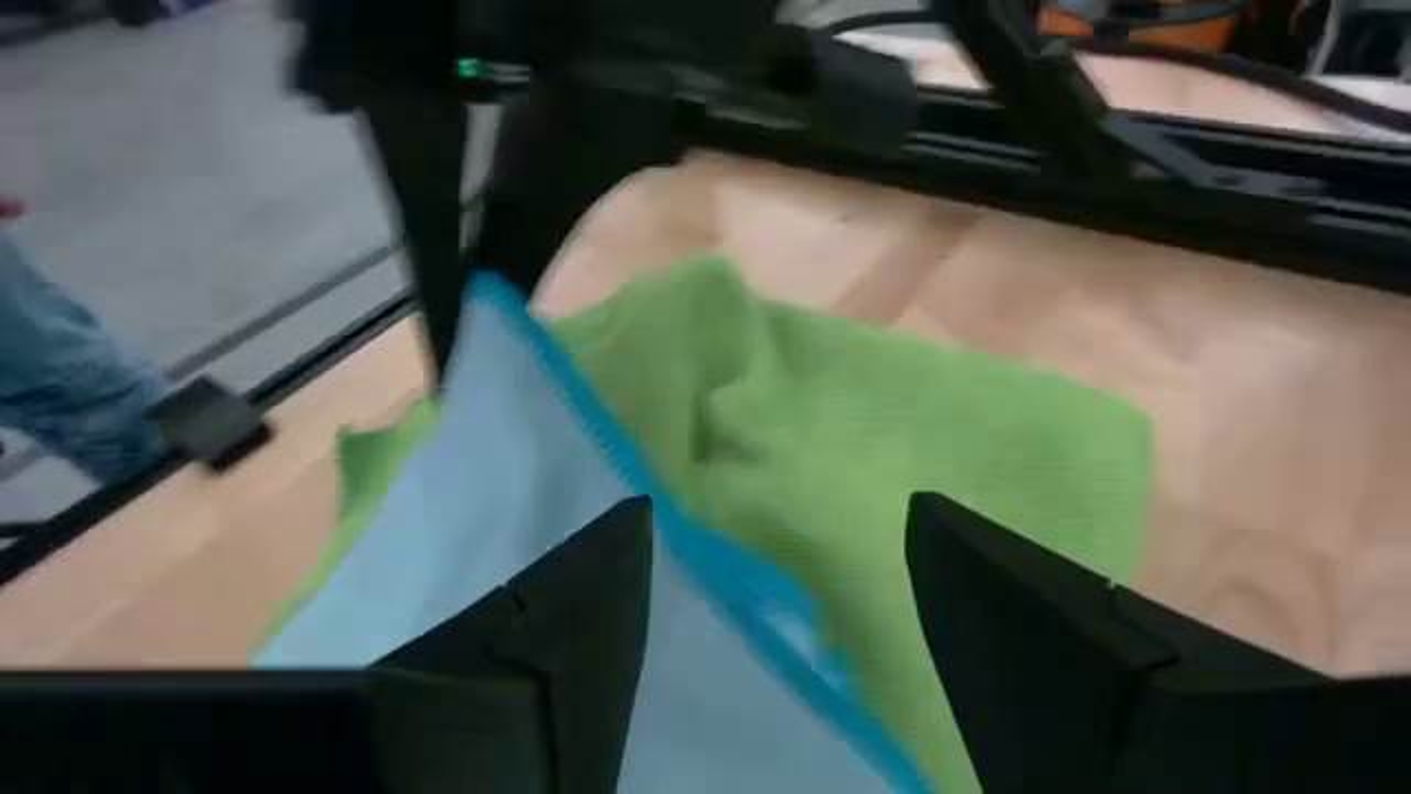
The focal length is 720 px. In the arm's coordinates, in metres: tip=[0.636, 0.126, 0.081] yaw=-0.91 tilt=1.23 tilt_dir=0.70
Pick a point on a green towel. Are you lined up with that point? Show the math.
Green towel: at (882, 444)
Going straight down, the gripper lands at: (800, 751)
Error right in the picture ≈ 0.031 m
Error up in the picture ≈ 0.072 m
Picture right, in the arm's axes = (cos(yaw), sin(yaw)) = (cos(-0.91), sin(-0.91)) = (0.614, -0.790)
Picture up, in the arm's axes = (-sin(yaw), cos(yaw)) = (0.790, 0.614)
Move = error right × picture right + error up × picture up = 0.031 × (0.614, -0.790) + 0.072 × (0.790, 0.614) = (0.076, 0.020) m
Goal = tip + move = (0.636, 0.126) + (0.076, 0.020) = (0.712, 0.146) m
Length of the move = √(0.076² + 0.020²) = 0.079 m
Lined up (within 0.02 m)? 0.079 ≥ 0.02, so no
